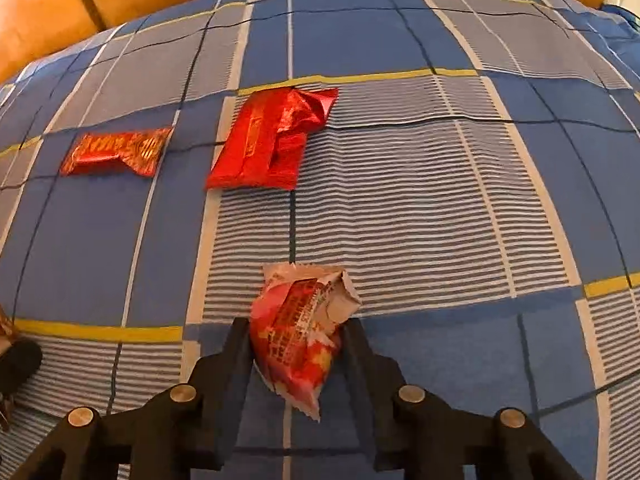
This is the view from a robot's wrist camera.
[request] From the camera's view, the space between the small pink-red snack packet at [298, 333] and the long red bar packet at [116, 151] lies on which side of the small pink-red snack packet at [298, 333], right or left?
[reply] Left
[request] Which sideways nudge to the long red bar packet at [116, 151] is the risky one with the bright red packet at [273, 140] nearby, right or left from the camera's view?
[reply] Right
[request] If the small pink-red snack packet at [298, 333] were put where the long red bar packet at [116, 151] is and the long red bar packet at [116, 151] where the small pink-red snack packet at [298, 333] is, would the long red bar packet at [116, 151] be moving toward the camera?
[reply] Yes
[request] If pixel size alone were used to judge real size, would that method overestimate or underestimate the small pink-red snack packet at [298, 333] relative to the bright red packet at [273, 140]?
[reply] Overestimate
